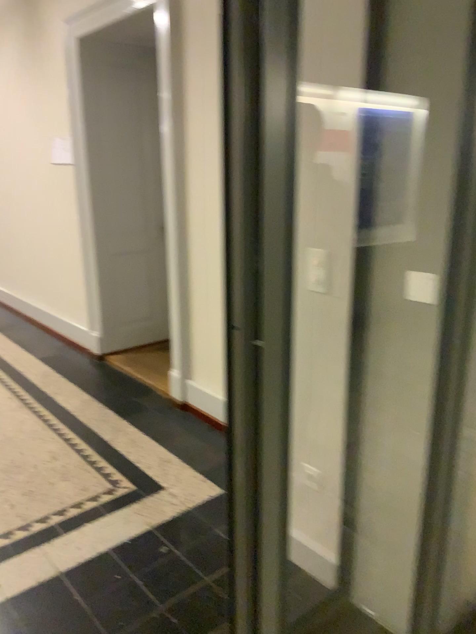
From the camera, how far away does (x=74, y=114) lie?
3811mm

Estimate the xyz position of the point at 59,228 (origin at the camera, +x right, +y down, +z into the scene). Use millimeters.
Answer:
(-1597, -740, 4754)

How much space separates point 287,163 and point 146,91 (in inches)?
129

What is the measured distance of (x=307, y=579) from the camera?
4.43 feet

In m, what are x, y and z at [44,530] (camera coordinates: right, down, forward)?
(-0.83, 0.94, 2.27)

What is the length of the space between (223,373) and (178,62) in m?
1.80

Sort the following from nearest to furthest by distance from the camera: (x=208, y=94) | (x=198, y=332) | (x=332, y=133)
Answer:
(x=332, y=133), (x=208, y=94), (x=198, y=332)

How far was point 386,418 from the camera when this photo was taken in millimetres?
1200

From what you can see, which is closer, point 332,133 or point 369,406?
point 332,133

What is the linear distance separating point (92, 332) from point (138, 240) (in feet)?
2.73

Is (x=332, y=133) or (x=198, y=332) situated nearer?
(x=332, y=133)

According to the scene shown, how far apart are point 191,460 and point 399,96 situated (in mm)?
2214

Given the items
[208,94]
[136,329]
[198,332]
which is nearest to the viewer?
[208,94]

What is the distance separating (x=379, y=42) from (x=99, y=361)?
11.9ft

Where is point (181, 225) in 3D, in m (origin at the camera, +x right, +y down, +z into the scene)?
(-0.33, -0.50, 3.13)

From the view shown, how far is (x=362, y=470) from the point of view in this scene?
4.04ft

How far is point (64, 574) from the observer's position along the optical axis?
202 centimetres

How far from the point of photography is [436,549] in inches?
49.4

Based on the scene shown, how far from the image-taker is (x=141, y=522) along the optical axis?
2.31 meters

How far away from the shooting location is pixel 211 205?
2.94 metres

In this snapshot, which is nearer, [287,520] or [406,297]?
[406,297]

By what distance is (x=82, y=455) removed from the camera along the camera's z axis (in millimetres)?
2861

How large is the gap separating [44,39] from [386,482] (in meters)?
4.58
